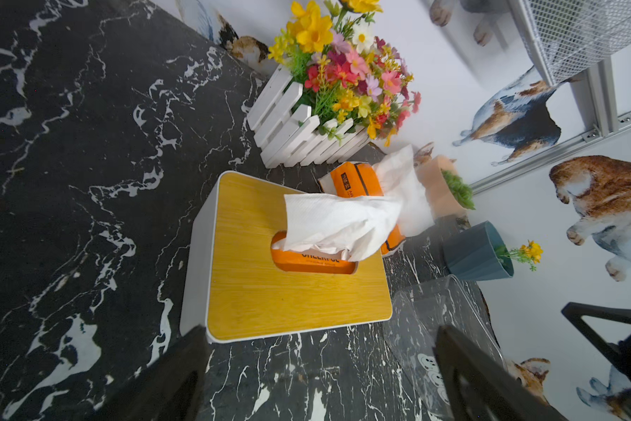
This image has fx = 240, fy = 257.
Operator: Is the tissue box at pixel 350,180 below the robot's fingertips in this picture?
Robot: No.
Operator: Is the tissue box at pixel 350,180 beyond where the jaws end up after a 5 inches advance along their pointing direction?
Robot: Yes.
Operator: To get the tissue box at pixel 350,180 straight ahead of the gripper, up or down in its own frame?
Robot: Down.
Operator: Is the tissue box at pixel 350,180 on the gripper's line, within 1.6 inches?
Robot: No.
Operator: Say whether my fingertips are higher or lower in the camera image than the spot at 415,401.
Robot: Higher.
